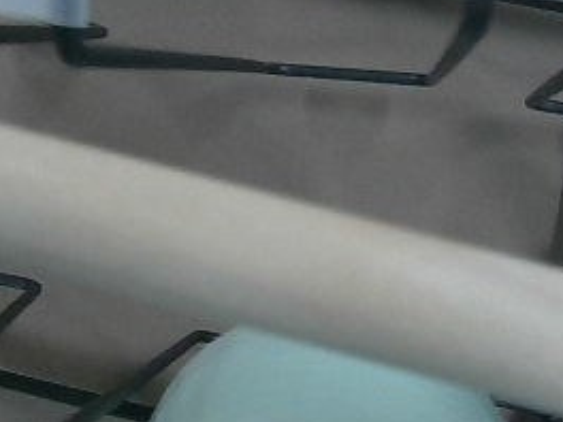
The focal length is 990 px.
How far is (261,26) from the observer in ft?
0.888

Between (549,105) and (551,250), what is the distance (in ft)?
0.128

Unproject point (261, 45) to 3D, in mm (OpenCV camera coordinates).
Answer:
(-6, -45, 271)

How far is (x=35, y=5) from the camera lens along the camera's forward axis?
0.380ft

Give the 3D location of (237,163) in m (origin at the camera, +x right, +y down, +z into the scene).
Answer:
(-0.012, -0.013, 0.272)

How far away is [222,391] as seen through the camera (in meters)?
0.149

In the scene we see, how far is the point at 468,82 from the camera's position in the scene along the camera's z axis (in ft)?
0.877

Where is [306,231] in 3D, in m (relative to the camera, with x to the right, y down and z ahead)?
(0.002, 0.002, 0.096)

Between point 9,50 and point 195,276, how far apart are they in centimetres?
19.8

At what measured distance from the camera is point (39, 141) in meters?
0.100

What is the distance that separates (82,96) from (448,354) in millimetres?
198

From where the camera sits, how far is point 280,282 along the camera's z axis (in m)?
0.095

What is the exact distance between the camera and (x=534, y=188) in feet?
0.876

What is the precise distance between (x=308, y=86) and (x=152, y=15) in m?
0.047

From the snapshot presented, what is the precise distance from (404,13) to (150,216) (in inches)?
7.31

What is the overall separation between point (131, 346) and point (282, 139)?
0.072m

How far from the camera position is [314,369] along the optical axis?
150 millimetres

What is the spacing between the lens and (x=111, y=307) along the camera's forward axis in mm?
276
